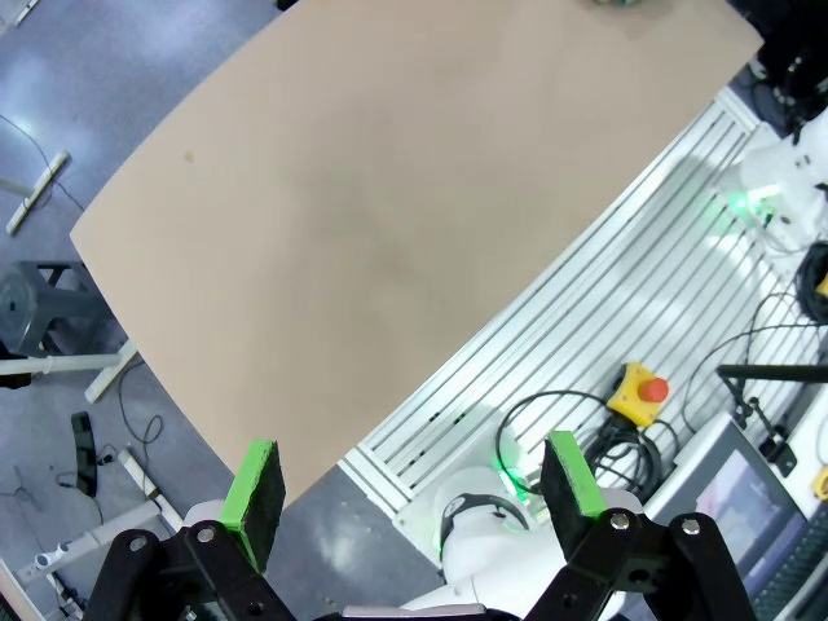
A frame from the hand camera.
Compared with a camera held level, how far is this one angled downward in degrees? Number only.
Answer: 85
